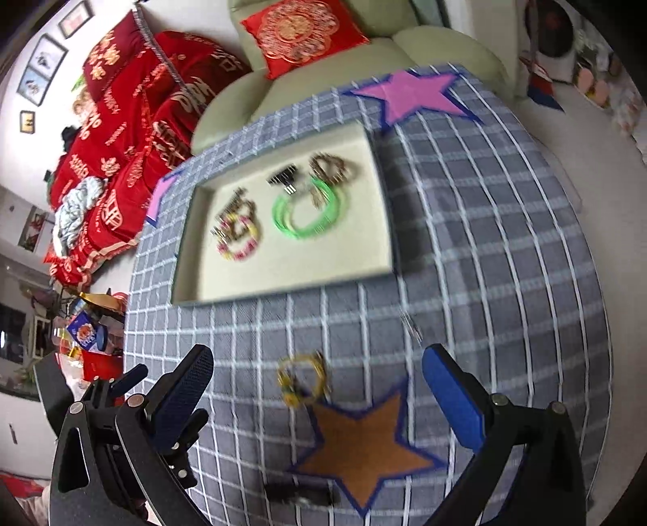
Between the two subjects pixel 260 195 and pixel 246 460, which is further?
pixel 260 195

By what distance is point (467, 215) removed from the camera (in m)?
0.214

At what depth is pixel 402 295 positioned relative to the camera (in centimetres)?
22.1

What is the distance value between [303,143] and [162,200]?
38.7 cm

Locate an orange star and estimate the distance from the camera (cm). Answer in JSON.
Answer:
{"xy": [364, 441], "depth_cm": 19.1}

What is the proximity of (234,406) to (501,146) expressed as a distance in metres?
0.456

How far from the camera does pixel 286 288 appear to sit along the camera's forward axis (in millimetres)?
235

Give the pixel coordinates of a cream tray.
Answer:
(282, 283)

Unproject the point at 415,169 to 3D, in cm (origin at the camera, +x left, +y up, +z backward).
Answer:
(-11.3, 12.3, -25.2)

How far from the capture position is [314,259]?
0.266 meters

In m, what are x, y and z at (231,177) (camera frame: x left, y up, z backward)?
(0.136, 0.159, -0.359)

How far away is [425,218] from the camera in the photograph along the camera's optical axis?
232 mm

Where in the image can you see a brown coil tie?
(332,166)

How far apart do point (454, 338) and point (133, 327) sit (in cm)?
52.6

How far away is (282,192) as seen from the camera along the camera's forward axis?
1.039 feet

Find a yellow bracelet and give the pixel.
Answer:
(303, 378)

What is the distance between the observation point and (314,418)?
216 millimetres

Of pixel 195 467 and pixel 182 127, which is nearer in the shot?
pixel 195 467

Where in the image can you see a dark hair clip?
(299, 493)

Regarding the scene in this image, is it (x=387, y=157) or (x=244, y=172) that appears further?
(x=244, y=172)

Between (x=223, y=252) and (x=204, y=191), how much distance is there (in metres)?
0.146

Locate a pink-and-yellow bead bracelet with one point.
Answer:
(237, 239)

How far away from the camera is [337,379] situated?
22.1 cm
